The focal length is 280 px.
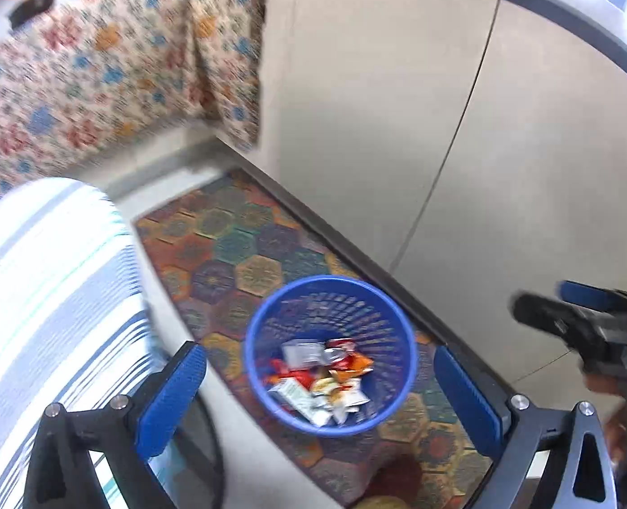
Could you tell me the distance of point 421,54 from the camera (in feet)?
1.076

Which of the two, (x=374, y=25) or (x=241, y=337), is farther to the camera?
(x=241, y=337)

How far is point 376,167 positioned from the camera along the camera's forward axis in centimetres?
52.7

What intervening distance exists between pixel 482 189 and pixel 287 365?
18.37 inches

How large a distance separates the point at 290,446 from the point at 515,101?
68.8 cm

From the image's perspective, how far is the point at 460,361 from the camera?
82 mm

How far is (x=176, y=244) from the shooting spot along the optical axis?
678 millimetres

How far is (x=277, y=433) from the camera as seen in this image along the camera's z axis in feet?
1.460

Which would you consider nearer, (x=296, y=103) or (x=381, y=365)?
(x=381, y=365)

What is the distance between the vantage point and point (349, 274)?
26.56 inches

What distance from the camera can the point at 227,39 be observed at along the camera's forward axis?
1.756ft

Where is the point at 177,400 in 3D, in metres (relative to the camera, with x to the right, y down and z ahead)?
(-0.047, 0.050, 0.077)

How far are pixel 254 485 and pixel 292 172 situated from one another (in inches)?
29.77

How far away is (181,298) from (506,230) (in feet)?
2.228

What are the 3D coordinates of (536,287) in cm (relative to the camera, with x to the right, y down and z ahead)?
(39.9, 5.8, 37.3)

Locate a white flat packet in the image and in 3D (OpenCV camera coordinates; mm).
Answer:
[297,395], at (-29, 251, 443)

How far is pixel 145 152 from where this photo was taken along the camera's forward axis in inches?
33.00

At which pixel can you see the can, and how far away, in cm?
[340, 350], 50.7 cm

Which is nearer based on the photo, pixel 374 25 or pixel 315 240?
pixel 374 25
